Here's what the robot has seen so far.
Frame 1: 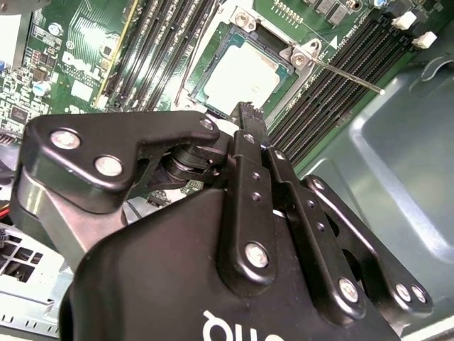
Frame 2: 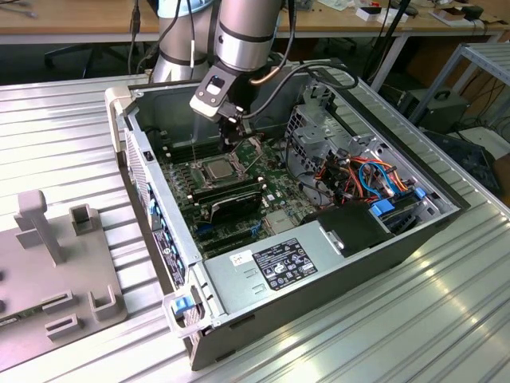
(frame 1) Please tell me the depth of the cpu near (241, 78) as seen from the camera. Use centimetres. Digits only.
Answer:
19.4
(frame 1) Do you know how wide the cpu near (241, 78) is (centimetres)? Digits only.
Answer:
4.3
